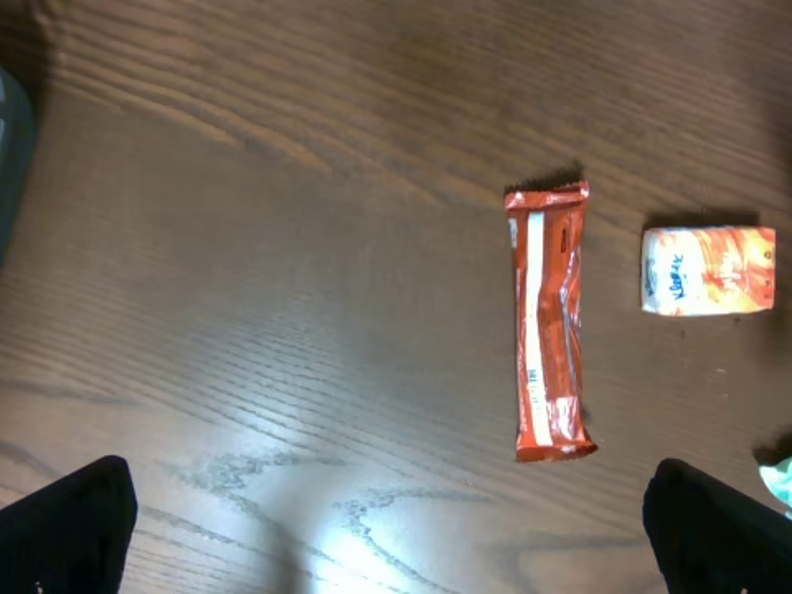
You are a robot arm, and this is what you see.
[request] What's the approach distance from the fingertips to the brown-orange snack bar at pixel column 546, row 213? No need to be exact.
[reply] Around 26 centimeters.
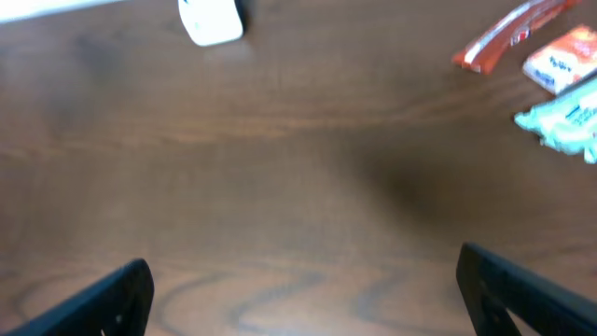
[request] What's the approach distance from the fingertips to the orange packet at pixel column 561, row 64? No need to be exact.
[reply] Around 28 centimeters.
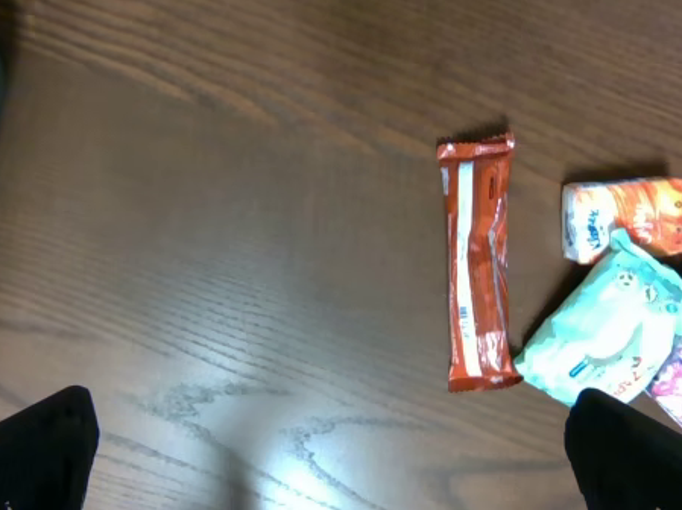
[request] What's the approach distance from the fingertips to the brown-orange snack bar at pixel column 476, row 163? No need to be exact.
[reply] Around 25 centimeters.
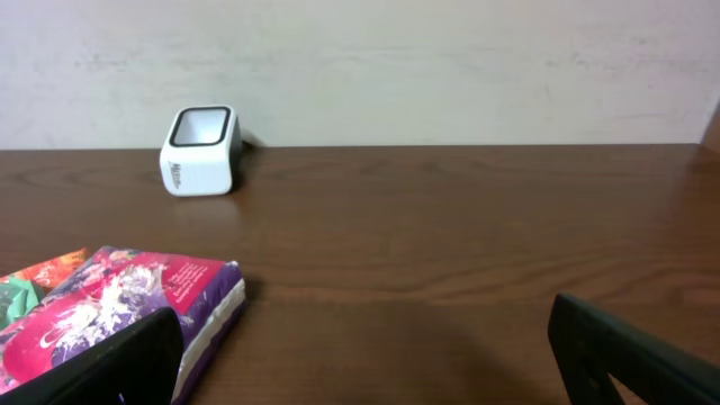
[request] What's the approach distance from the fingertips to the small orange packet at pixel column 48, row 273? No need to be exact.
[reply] Around 18 centimeters.
